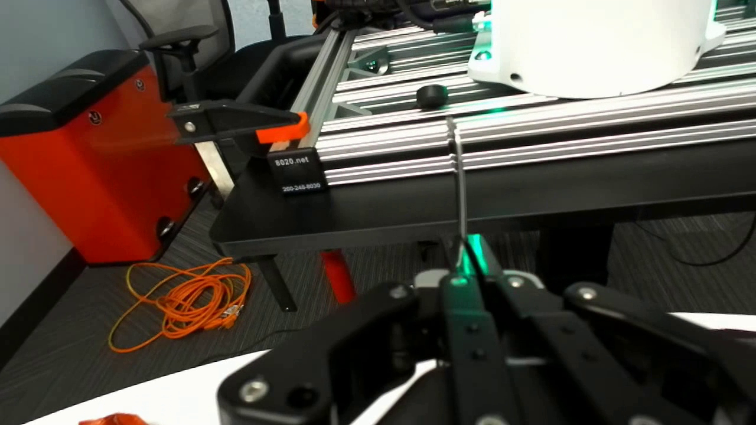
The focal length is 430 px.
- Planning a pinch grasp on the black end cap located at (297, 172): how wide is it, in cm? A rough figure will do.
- About 4 centimeters across.
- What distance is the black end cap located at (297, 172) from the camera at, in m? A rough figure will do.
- The black end cap located at (297, 172) sits about 0.33 meters away.
